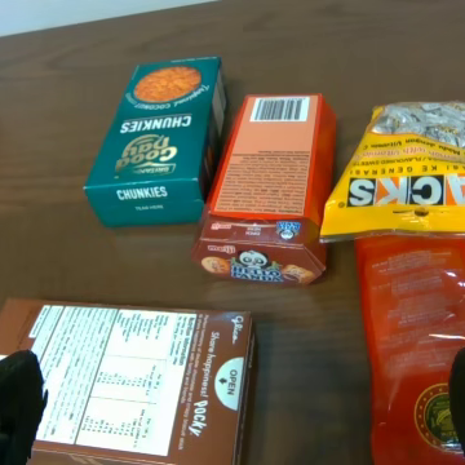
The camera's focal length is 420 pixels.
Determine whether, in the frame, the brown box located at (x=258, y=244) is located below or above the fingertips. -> The brown box located at (x=258, y=244) appears above the fingertips in the frame.
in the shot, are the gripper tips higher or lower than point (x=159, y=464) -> In the shot, the gripper tips appear higher than point (x=159, y=464).
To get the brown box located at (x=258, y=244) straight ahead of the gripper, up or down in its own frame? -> Move the gripper down.
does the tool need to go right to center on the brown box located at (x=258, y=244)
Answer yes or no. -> yes
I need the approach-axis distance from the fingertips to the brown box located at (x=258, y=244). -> Estimated 0.136 metres.
